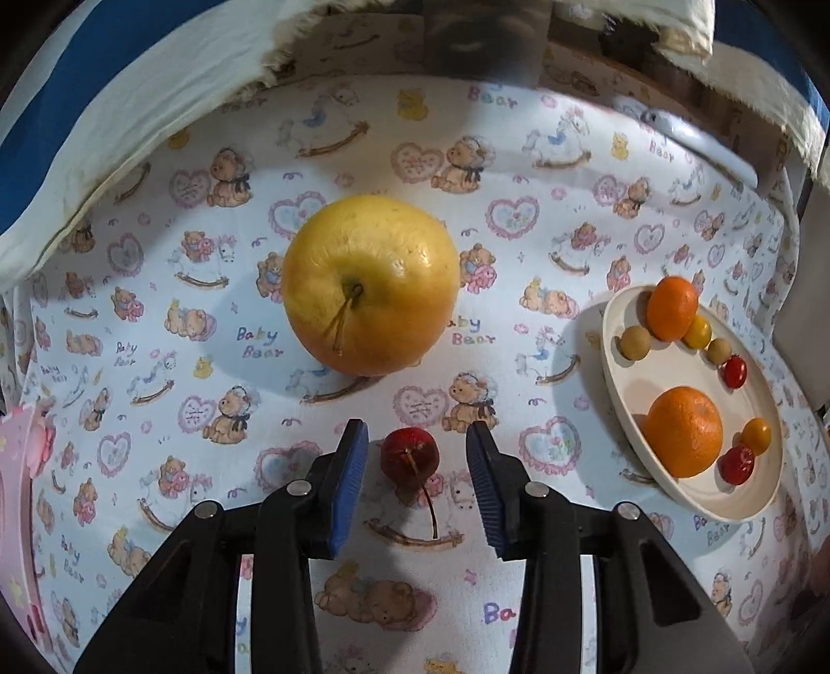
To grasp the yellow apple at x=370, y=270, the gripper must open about 8 centimetres.
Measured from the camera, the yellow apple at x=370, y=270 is 13 centimetres away.
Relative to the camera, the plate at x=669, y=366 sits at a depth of 18 centimetres.
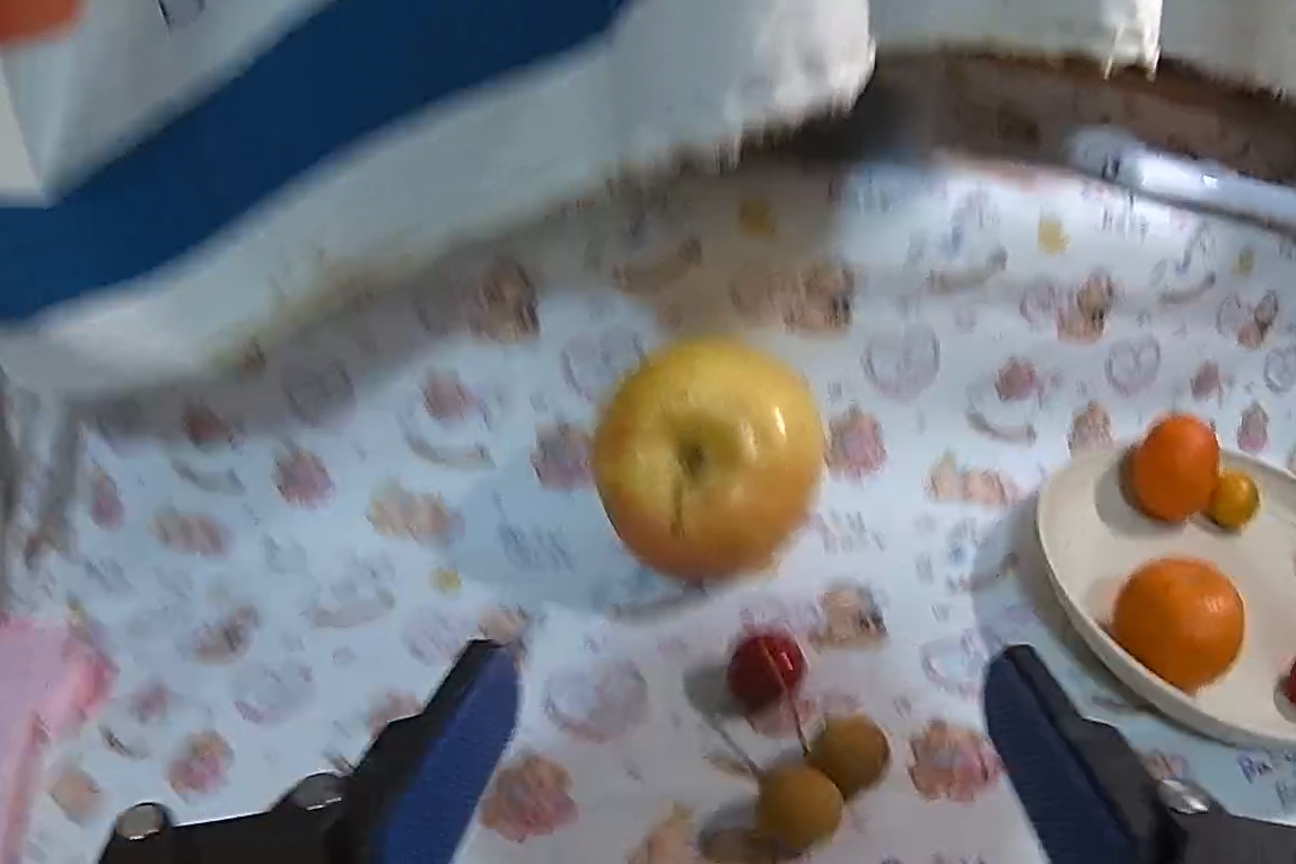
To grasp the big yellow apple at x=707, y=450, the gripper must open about 8 centimetres.
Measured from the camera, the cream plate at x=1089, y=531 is 28 centimetres away.
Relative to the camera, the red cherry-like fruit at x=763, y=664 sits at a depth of 21 centimetres.
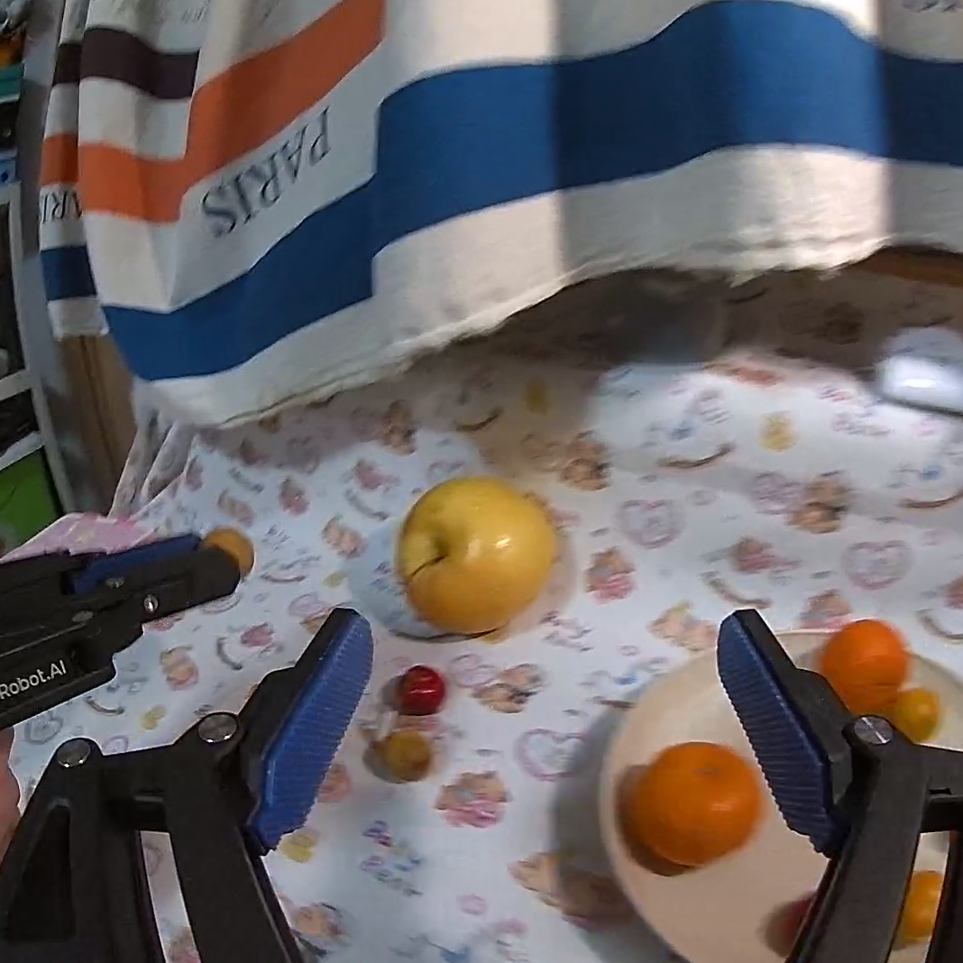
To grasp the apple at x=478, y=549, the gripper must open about 9 centimetres.
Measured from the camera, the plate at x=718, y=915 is 15 centimetres away.
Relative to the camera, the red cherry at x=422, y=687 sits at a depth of 25 centimetres.
